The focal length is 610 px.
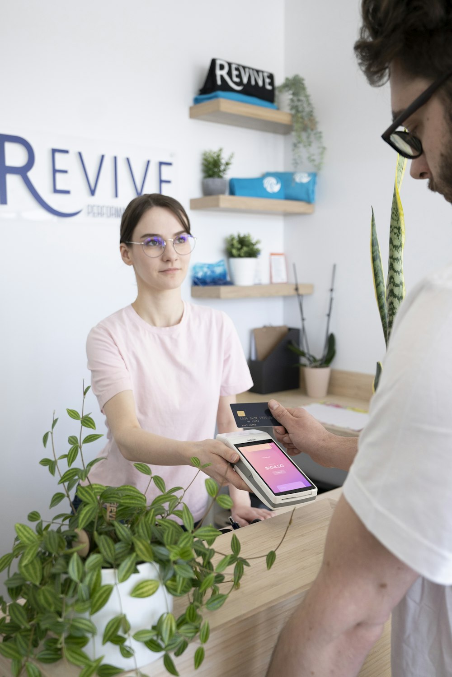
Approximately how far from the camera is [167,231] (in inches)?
73.9

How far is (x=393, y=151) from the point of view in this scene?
9.87ft

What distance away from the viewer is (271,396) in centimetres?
336

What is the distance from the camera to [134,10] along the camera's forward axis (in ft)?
9.32

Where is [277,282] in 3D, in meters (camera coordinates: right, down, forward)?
(0.30, -0.33, 3.56)

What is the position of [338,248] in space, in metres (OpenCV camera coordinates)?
(0.62, -0.49, 3.32)

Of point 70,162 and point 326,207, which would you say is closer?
point 70,162

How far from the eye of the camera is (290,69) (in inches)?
138

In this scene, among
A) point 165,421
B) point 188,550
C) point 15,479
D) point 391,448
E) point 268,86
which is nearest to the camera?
point 391,448

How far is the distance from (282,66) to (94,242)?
168 cm

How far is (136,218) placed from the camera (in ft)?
6.20

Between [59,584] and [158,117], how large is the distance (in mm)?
2648

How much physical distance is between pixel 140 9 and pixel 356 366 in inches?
81.8

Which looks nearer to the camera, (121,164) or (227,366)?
(227,366)

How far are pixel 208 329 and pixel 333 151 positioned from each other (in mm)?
1805

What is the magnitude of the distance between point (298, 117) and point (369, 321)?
3.86ft

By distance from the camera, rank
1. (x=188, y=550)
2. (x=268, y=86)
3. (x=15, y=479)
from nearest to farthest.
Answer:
(x=188, y=550)
(x=15, y=479)
(x=268, y=86)

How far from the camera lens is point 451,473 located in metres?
0.56

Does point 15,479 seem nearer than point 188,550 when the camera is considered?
No

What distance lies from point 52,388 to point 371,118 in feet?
6.75

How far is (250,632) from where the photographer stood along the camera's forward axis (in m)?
0.88

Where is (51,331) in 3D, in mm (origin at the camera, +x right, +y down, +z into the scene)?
(-763, -31, 2654)

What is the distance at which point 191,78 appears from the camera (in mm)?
3098
